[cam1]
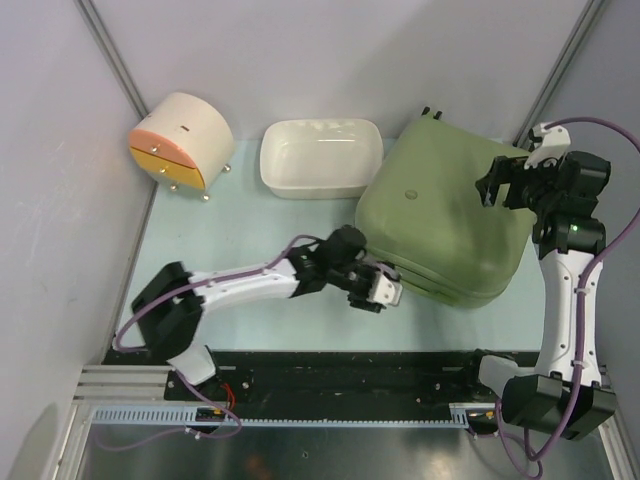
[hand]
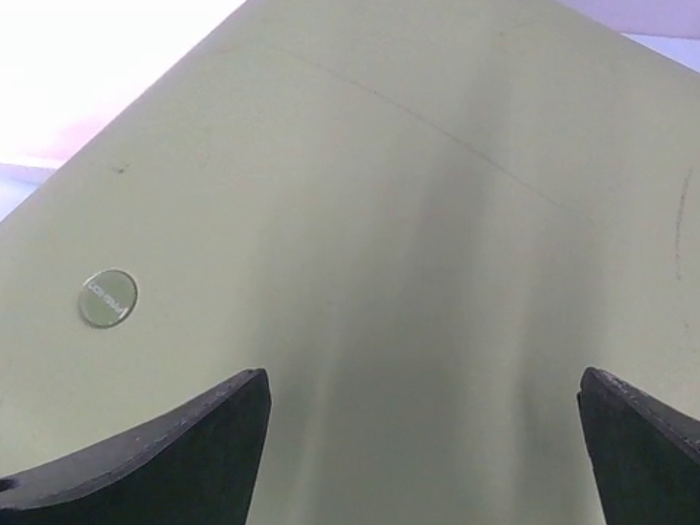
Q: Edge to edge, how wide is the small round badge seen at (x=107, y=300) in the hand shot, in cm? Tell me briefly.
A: The small round badge seen at (x=107, y=300) in the hand shot: about 2.6 centimetres.
